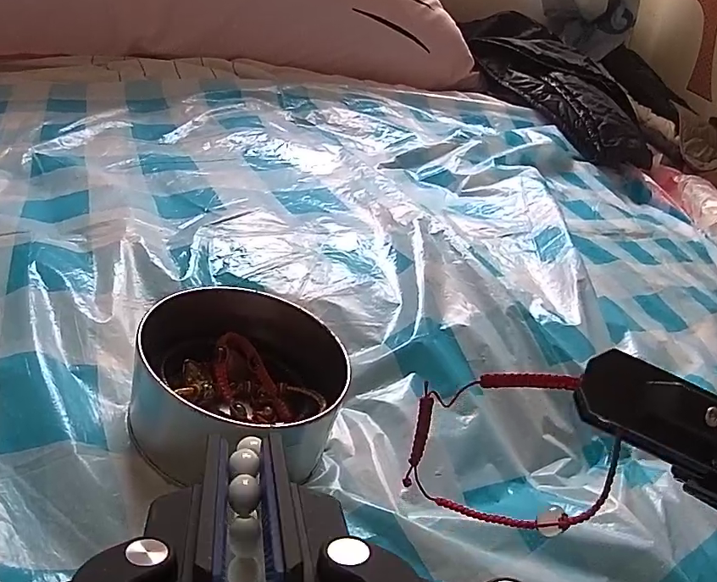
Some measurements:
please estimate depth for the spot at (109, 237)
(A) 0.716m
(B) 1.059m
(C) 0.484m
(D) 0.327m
D
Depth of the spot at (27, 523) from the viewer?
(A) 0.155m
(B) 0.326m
A
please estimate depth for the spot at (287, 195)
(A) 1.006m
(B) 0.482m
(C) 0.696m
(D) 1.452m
B
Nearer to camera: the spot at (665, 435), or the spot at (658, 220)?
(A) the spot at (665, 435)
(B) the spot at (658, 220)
A
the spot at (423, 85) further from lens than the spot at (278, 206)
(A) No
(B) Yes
B
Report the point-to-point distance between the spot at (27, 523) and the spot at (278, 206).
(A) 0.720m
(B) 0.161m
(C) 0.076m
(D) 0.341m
D
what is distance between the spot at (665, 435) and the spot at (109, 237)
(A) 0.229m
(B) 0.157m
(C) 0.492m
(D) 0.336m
D
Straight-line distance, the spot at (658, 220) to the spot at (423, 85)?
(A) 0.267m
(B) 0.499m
B
